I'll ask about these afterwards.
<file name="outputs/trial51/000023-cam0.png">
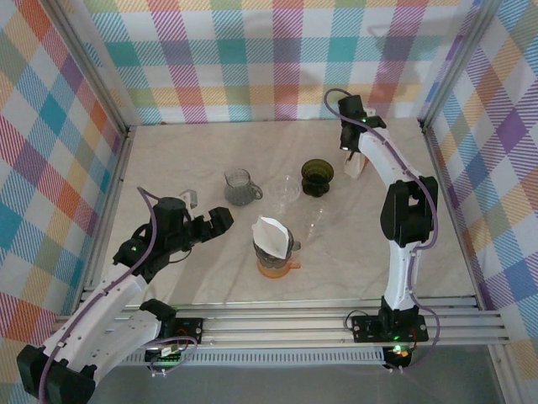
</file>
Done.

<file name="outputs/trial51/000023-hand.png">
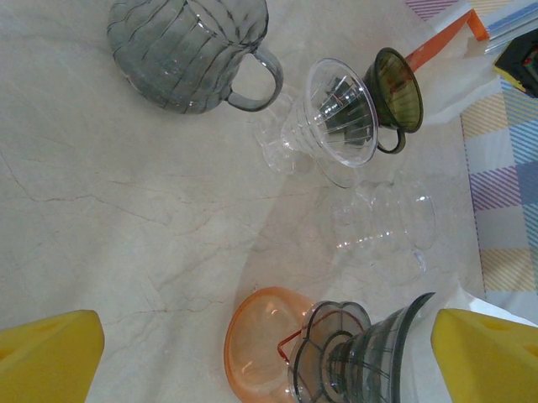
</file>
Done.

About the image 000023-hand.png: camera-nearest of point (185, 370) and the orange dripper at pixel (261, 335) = Point (185, 370)
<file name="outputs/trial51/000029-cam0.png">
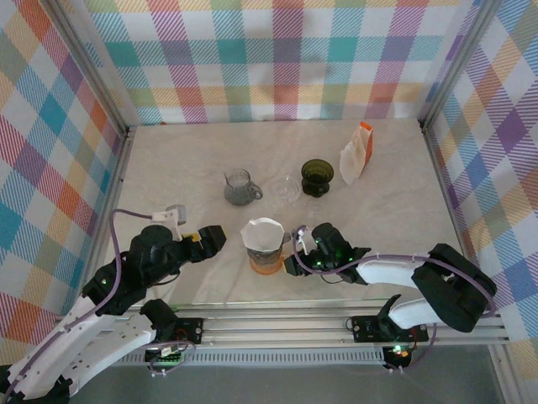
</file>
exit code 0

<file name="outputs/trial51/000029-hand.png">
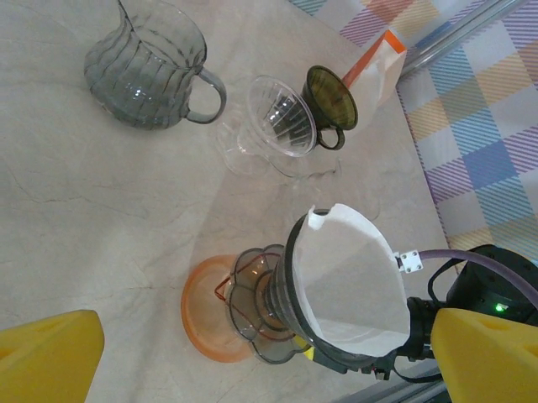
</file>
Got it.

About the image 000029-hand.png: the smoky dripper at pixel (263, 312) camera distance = 25.3 cm
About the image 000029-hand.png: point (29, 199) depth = 26.7 cm
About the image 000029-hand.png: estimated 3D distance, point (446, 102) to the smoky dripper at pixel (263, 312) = 81.1 cm
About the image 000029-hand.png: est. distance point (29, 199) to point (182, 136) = 17.0 cm
